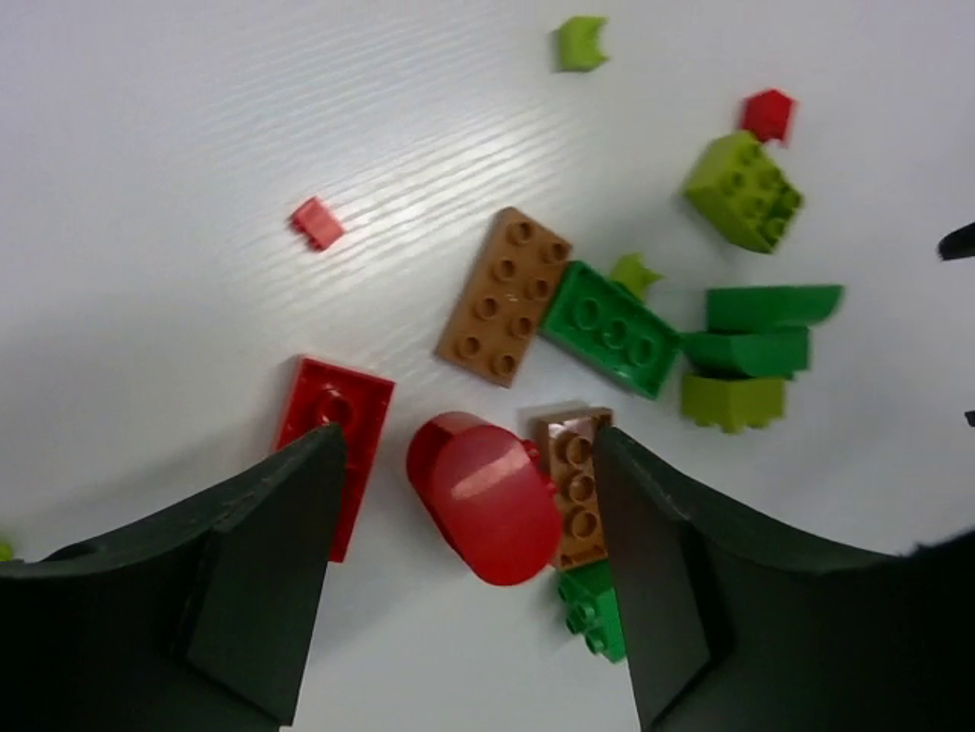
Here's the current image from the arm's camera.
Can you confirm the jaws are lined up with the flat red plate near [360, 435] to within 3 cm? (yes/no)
no
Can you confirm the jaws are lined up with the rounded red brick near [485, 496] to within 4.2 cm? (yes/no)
no
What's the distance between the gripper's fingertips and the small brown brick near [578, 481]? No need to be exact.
roughly 11 cm
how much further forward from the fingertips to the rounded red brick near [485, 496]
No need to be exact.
roughly 2 cm
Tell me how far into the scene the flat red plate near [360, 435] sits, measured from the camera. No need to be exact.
roughly 20 cm
